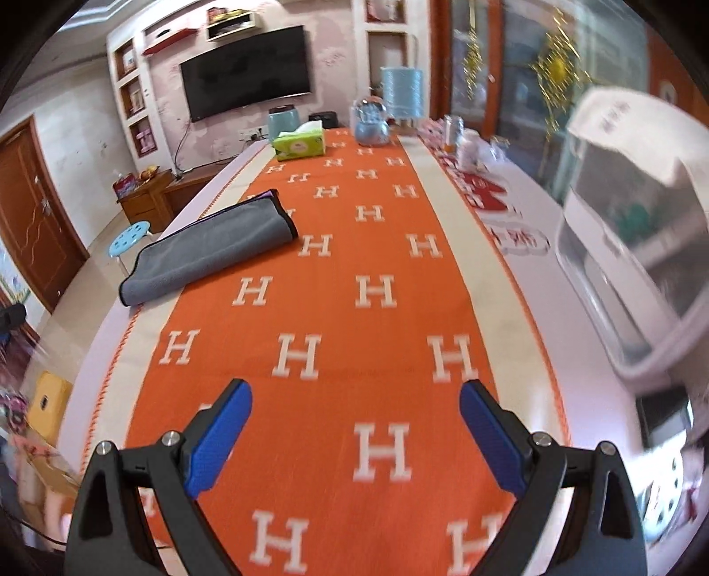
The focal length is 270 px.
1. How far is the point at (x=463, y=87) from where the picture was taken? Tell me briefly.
From the viewpoint of this photo, the point at (x=463, y=87) is 38.1 in away.
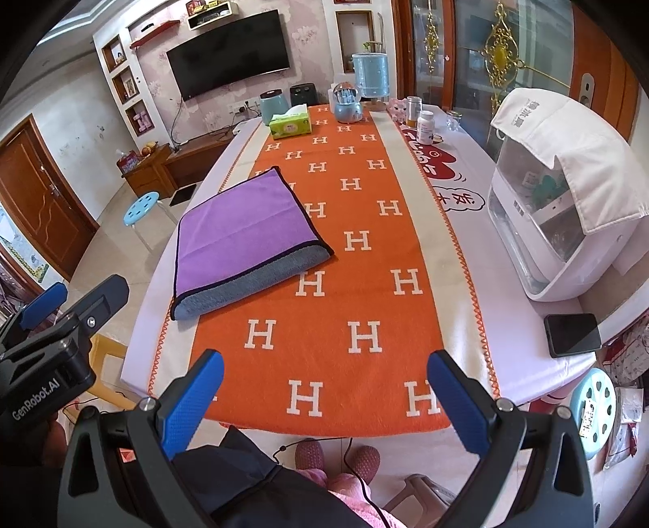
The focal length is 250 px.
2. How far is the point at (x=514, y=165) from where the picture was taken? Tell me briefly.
From the viewpoint of this photo, the point at (x=514, y=165) is 11.9 in away.
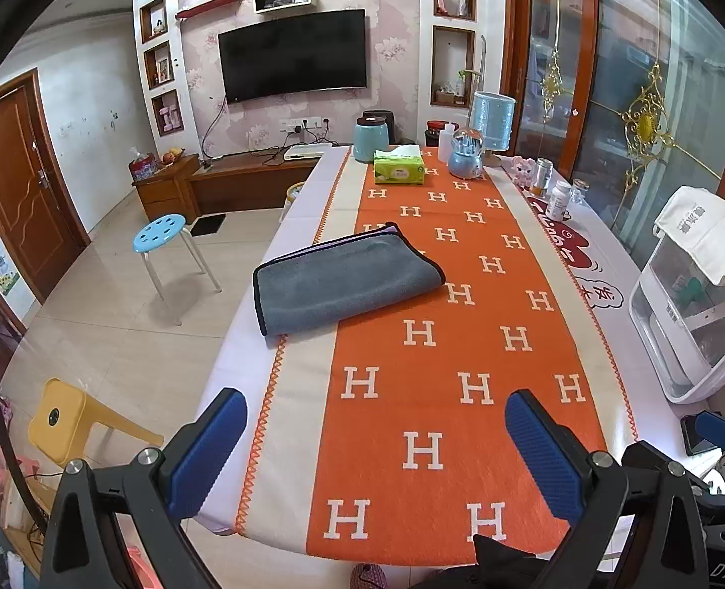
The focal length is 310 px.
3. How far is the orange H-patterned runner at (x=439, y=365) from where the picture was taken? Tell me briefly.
From the viewpoint of this photo, the orange H-patterned runner at (x=439, y=365) is 15.7 in away.
